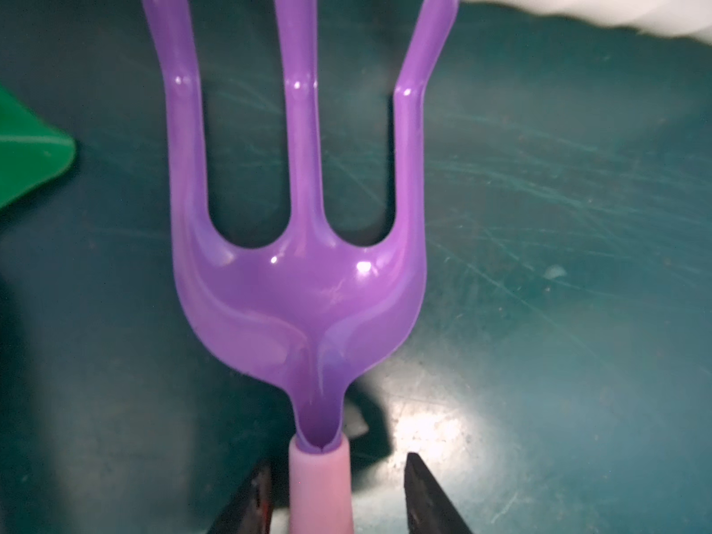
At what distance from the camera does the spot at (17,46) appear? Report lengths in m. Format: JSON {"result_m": 0.072}
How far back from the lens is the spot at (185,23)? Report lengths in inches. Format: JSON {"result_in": 3.1}
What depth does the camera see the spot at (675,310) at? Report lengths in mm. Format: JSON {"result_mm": 122}
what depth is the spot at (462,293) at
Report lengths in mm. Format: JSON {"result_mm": 102}
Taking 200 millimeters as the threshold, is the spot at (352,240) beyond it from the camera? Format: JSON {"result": false}
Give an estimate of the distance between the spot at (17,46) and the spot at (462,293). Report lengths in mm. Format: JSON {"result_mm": 137}
